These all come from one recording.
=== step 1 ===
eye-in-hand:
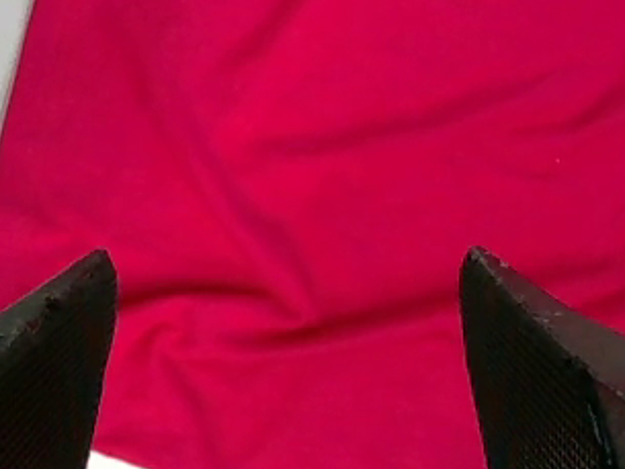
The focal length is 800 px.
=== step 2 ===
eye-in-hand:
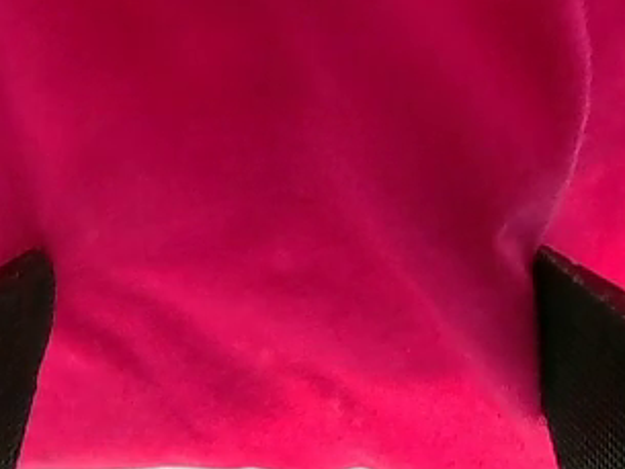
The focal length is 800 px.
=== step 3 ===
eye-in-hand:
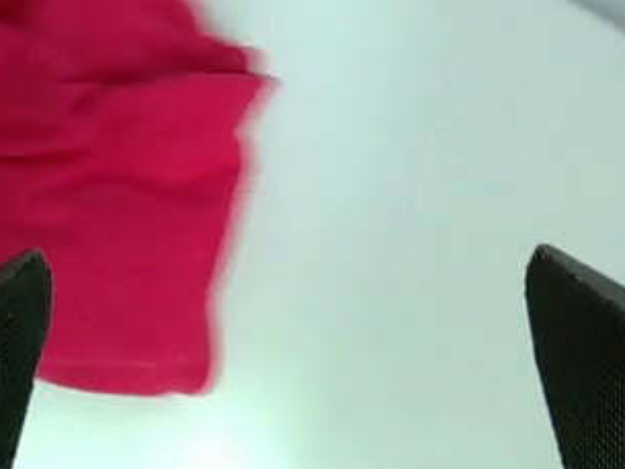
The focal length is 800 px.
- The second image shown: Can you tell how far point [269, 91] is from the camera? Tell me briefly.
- Depth: 128 mm.
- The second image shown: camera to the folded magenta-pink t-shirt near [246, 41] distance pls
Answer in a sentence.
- It's roughly 125 mm from the lens.
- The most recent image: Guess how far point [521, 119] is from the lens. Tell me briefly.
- Roughly 560 mm.
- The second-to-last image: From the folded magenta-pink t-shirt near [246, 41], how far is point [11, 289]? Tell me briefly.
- roughly 55 mm
